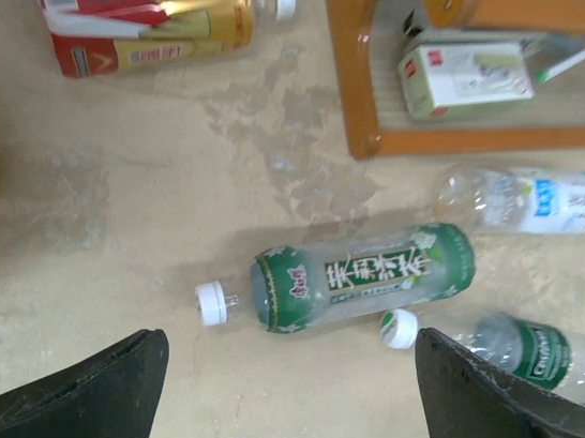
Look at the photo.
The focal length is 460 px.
lateral offset of the green-label bottle at pixel <314, 284> from the gripper fingers, in m?
right 0.009m
How much does the wrist need to advance for the fingertips to be even with the green-label bottle at pixel <314, 284>?
[A] 0.123m
[B] 0.230m
[A] 0.123m
